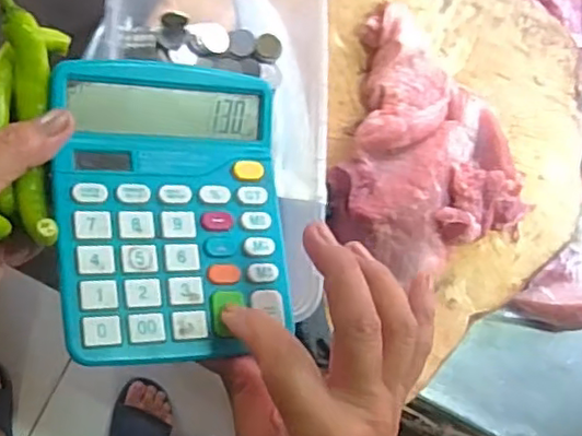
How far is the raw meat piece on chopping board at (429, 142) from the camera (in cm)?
55.5
